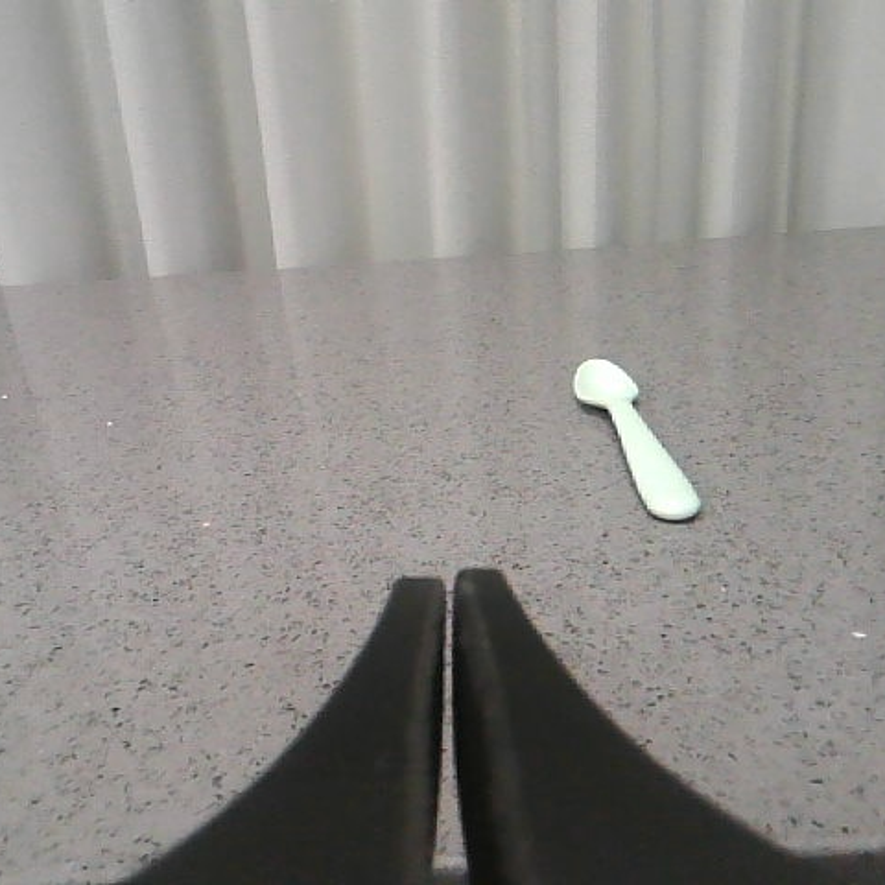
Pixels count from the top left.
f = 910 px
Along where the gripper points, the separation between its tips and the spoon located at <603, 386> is 35.1 cm.
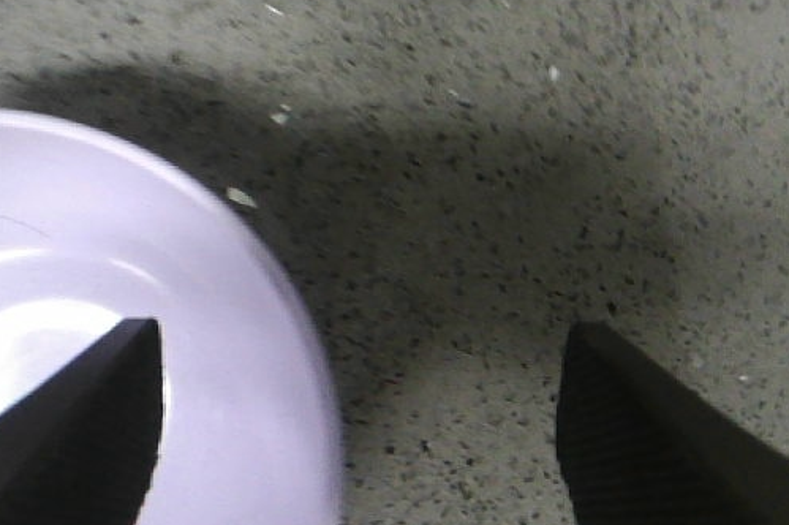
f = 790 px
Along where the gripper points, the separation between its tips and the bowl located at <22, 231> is 6.3 cm.
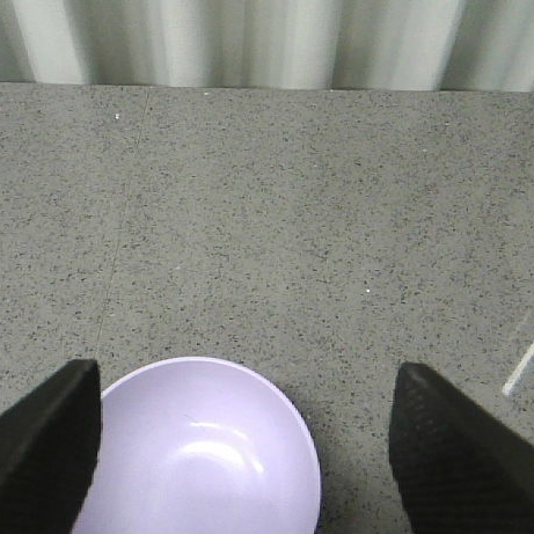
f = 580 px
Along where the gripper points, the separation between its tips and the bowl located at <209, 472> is 17.0 cm.
